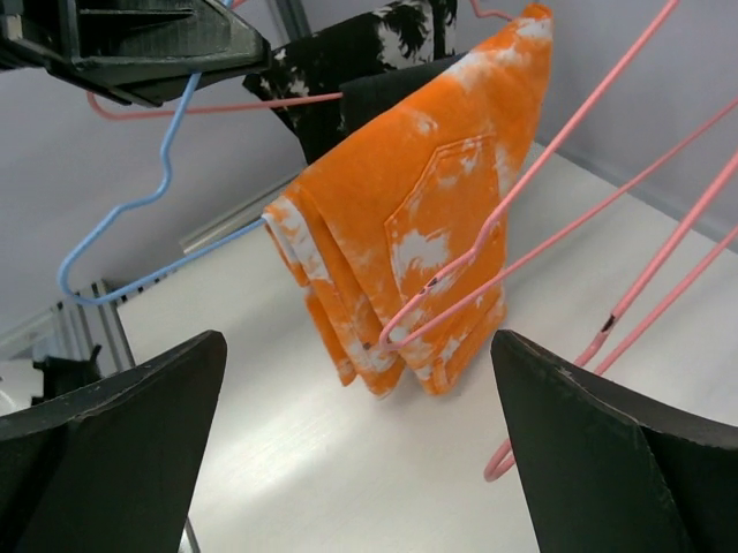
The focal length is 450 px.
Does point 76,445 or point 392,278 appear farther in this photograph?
point 392,278

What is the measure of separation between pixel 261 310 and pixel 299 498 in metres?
0.27

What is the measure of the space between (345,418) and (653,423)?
0.47 metres

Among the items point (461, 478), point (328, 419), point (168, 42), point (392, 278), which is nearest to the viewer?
point (168, 42)

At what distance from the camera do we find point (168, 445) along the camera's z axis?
0.351 ft

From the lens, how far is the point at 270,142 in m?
0.75

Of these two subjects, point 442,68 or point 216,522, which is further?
point 216,522

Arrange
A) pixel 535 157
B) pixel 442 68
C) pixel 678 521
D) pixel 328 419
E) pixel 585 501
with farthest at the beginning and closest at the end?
pixel 535 157
pixel 328 419
pixel 442 68
pixel 585 501
pixel 678 521

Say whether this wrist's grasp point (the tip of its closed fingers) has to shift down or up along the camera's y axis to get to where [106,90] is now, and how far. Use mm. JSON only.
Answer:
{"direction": "up", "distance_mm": 118}

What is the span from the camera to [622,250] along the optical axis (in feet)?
1.92

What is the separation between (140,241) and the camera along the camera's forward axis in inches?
29.14

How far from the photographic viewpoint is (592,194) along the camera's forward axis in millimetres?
653

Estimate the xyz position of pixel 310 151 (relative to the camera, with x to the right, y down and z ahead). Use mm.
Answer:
(-67, -148, 519)

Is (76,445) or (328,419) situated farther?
(328,419)

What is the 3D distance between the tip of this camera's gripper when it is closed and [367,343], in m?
0.24

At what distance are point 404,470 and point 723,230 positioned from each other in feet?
1.66

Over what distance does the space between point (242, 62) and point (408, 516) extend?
1.407ft

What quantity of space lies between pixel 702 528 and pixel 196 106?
28.48 inches

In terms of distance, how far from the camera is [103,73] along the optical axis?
209 mm

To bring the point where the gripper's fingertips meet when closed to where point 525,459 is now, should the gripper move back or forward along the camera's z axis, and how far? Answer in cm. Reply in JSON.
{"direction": "back", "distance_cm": 2.8}

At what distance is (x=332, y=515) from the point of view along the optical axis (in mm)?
466

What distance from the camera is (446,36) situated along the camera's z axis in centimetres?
54.8

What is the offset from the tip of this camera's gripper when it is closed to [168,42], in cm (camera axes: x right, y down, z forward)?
(-8.7, -12.9, 5.5)

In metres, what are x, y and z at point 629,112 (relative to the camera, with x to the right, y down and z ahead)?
(0.348, -0.225, 0.599)

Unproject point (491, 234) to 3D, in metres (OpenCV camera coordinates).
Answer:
(0.122, -0.046, 0.448)

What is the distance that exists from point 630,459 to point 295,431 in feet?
1.62

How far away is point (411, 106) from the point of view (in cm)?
32.6
